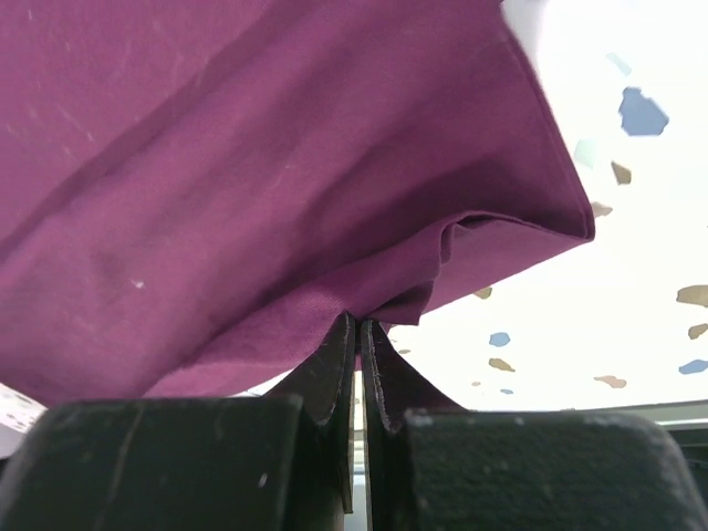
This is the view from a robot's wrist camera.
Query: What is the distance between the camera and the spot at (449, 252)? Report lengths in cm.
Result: 17.5
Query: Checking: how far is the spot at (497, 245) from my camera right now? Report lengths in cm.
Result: 18.7
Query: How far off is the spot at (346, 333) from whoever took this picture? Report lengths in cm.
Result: 12.2
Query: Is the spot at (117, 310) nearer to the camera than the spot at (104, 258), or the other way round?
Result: spot at (104, 258)
